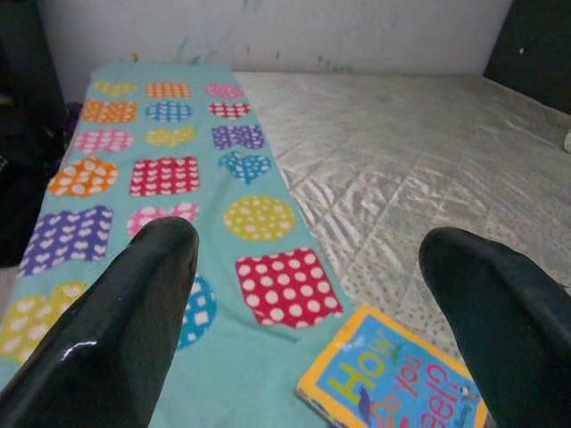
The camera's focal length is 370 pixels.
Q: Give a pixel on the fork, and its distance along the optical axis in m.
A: This photo doesn't show any fork.
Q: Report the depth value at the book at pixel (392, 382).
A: Around 0.446 meters
